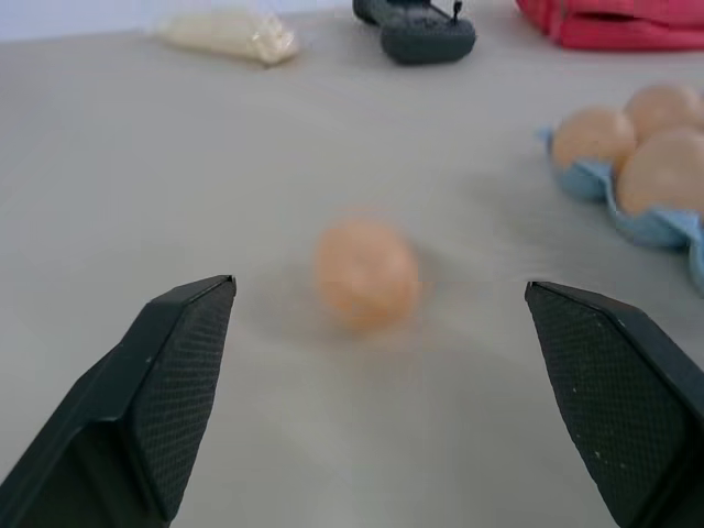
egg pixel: (365,274)
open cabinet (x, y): not in this picture
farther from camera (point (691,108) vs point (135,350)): point (691,108)
